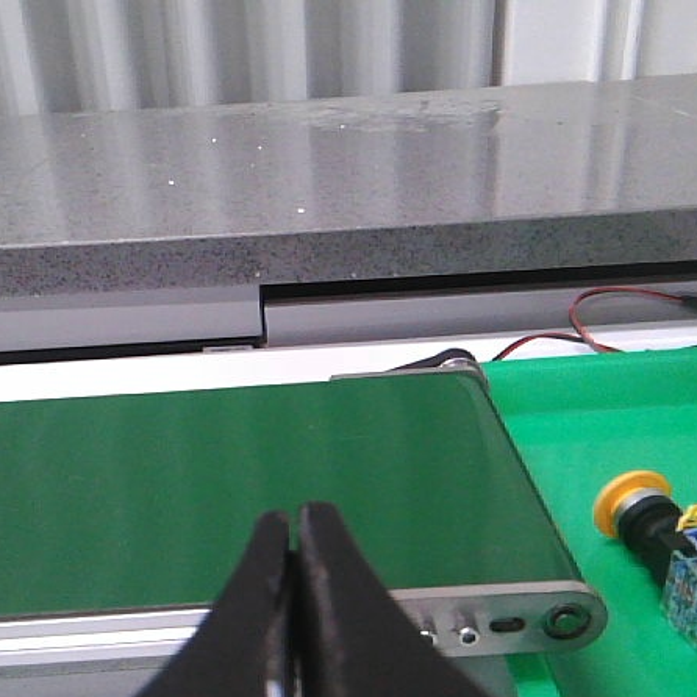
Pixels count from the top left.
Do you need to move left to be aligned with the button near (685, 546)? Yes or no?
No
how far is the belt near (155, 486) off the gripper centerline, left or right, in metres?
Left: 0.054m
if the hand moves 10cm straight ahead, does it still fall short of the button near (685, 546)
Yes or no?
Yes
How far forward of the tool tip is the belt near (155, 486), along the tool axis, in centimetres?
16.3cm
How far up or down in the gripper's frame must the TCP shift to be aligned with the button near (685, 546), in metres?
Down: 0.099m
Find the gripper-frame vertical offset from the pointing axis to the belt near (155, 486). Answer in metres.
Down: 0.080m
